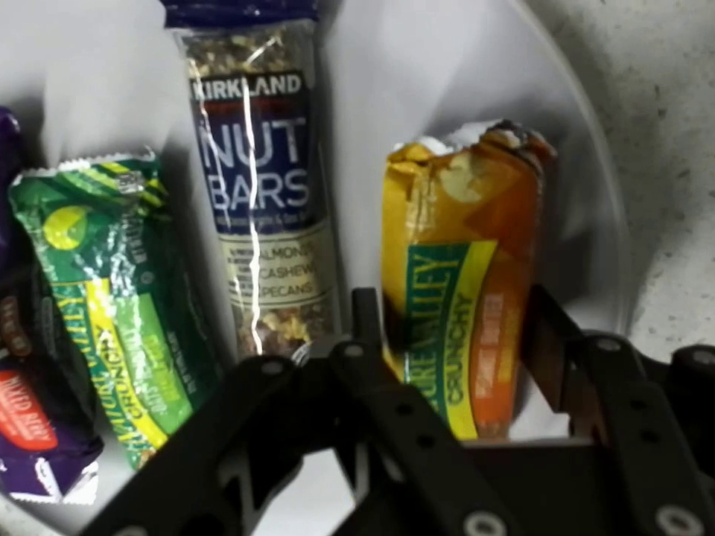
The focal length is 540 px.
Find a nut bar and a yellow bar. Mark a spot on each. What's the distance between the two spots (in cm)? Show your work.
Nut bar: pixel (258, 179), depth ≈ 15.5 cm
Yellow bar: pixel (463, 217), depth ≈ 13.6 cm
Offset across the image ≈ 5.6 cm
Depth offset = 15.5 - 13.6 = 1.9 cm
Straight-line distance = sqrt(offset across the image^2 + depth offset^2) = sqrt(5.6^2 + 1.9^2) = 5.9 cm
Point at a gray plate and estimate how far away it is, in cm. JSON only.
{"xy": [99, 83], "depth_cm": 17.0}
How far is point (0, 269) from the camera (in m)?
0.174
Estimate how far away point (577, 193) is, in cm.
15.4
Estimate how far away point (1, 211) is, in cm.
17.1
